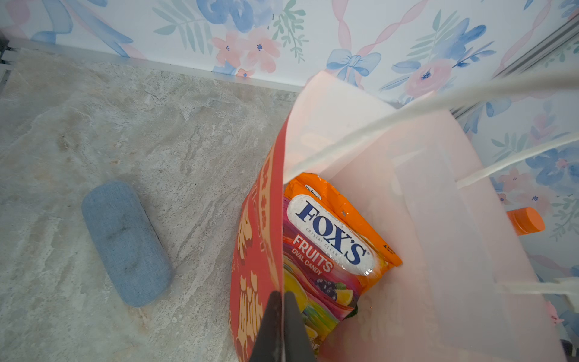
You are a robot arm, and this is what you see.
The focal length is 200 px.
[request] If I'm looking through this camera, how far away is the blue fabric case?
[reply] around 9.8in
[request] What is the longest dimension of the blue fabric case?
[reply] around 6.2in
